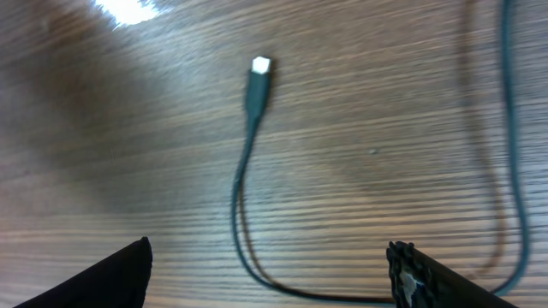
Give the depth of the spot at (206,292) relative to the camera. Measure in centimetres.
approx. 23 cm
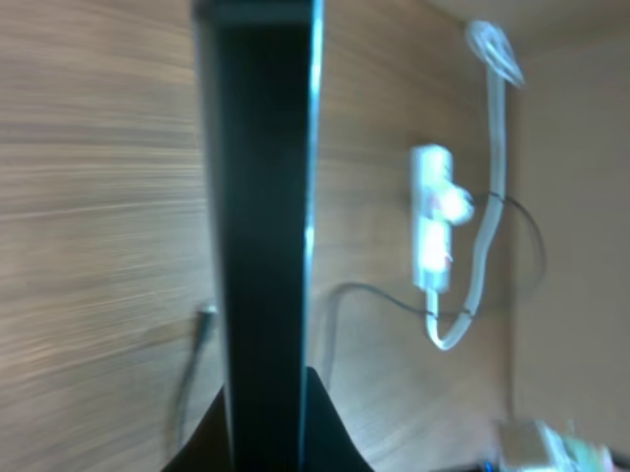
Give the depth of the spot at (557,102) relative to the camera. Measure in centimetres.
approx. 86 cm
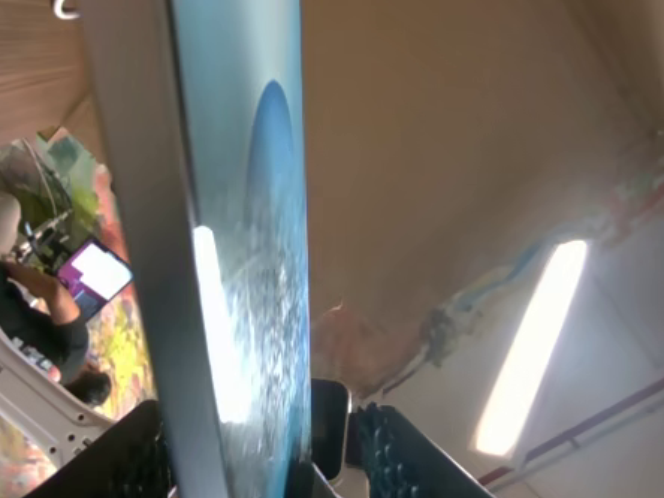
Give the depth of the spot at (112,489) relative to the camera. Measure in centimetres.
approx. 6 cm
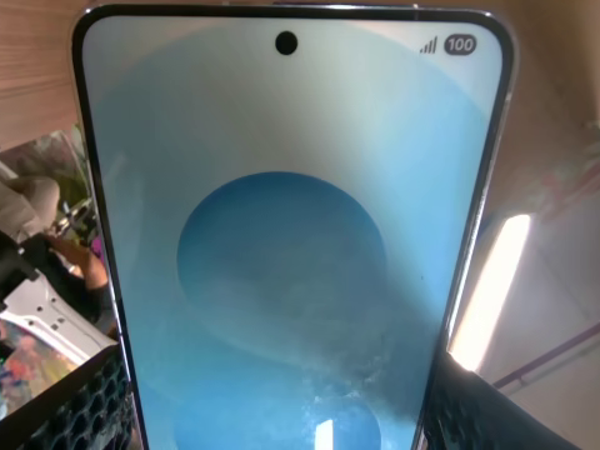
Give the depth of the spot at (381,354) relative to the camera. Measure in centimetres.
approx. 9 cm
